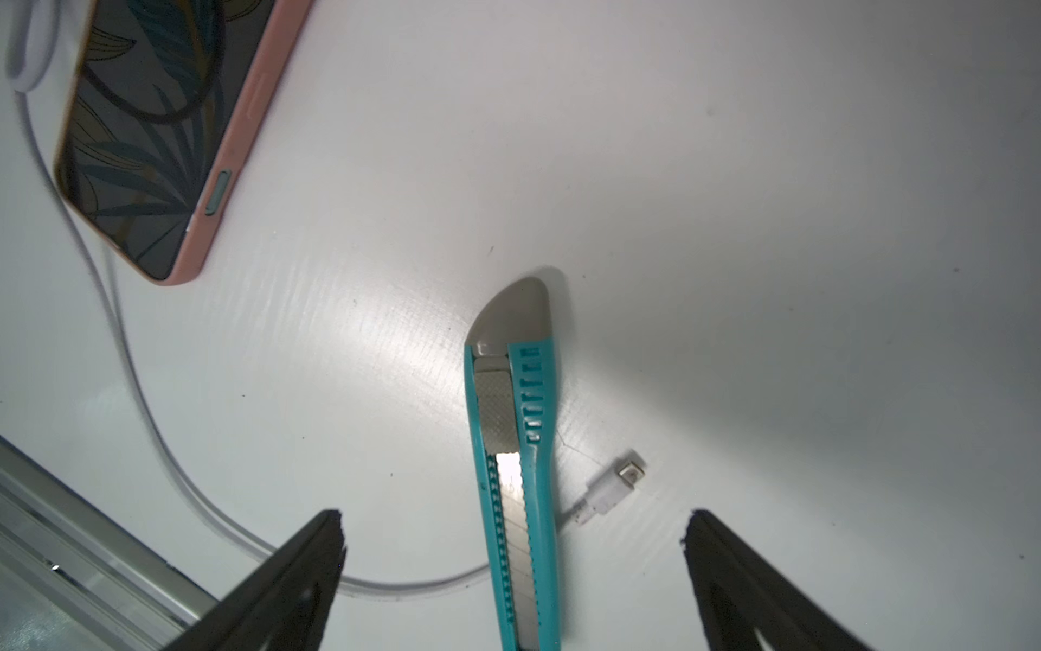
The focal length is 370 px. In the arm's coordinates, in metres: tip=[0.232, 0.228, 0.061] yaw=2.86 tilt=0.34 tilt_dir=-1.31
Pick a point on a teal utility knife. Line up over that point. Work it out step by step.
Teal utility knife: pixel (511, 364)
Where the gripper would land: (534, 449)
Gap right in the image ≈ -0.009 m
Gap up in the image ≈ 0.030 m
Image right, in the arm's axes = (cos(yaw), sin(yaw)) = (cos(2.86), sin(2.86)) = (-0.961, 0.278)
Image up, in the arm's axes = (-sin(yaw), cos(yaw)) = (-0.278, -0.961)
Move = gap right × image right + gap up × image up = -0.009 × (-0.961, 0.278) + 0.030 × (-0.278, -0.961) = (0.000, -0.031) m
New position = tip + move = (0.232, 0.228) + (0.000, -0.031) = (0.232, 0.197) m
Distance to move = √(0.000² + (-0.031)²) = 0.031 m
Lined up before the move (within 0.02 m)? 0.031 ≥ 0.02, so no
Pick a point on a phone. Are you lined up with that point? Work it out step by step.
Phone: pixel (182, 64)
Where the gripper would land: (534, 449)
Gap right in the image ≈ -0.134 m
Gap up in the image ≈ 0.130 m
Image right, in the arm's axes = (cos(yaw), sin(yaw)) = (cos(2.86), sin(2.86)) = (-0.961, 0.278)
Image up, in the arm's axes = (-sin(yaw), cos(yaw)) = (-0.278, -0.961)
Move = gap right × image right + gap up × image up = -0.134 × (-0.961, 0.278) + 0.130 × (-0.278, -0.961) = (0.093, -0.162) m
New position = tip + move = (0.232, 0.228) + (0.093, -0.162) = (0.325, 0.066) m
Distance to move = √(0.093² + (-0.162)²) = 0.187 m
Lined up (within 0.02 m)? 0.187 ≥ 0.02, so no
